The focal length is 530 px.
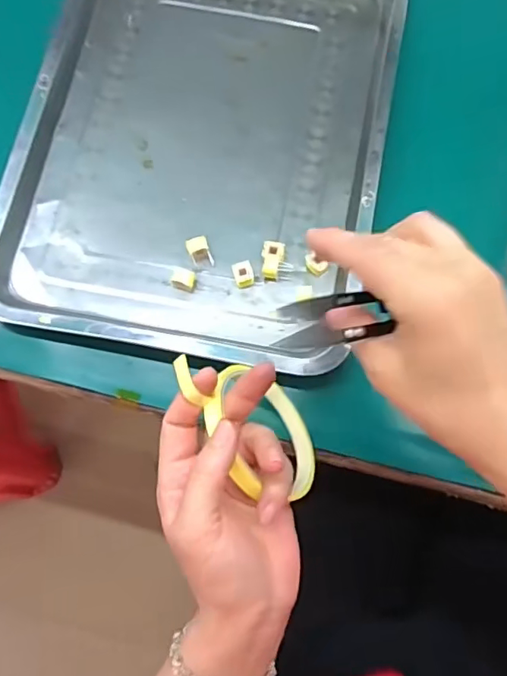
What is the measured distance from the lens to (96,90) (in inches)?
18.21

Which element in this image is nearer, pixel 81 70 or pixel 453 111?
pixel 81 70

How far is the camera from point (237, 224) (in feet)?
1.418

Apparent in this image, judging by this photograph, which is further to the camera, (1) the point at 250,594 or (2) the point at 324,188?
(2) the point at 324,188

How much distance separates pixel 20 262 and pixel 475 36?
18.88 inches

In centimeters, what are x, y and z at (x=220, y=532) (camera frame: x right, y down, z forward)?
(-1.7, 9.7, 26.8)

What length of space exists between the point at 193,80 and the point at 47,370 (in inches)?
10.89

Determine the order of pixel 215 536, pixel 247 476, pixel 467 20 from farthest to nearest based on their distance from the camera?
pixel 467 20, pixel 247 476, pixel 215 536

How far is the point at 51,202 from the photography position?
0.438 m

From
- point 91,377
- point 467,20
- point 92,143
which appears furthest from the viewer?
point 467,20

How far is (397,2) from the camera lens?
0.464m

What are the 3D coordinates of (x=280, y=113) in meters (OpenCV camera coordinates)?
(0.023, -0.192, 0.456)

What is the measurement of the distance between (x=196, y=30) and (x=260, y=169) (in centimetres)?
14.9

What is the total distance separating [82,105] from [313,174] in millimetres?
208

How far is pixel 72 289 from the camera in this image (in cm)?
42.2

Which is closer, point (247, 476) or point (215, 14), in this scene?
point (247, 476)

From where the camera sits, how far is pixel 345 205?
42.8 cm

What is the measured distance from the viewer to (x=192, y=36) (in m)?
0.475

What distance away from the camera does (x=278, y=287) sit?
41.3 centimetres

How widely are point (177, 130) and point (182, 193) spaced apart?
0.197 feet

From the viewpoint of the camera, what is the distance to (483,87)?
53.9cm

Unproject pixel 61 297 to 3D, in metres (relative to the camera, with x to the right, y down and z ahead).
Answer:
(-0.150, -0.031, 0.418)

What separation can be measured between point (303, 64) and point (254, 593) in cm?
41.8
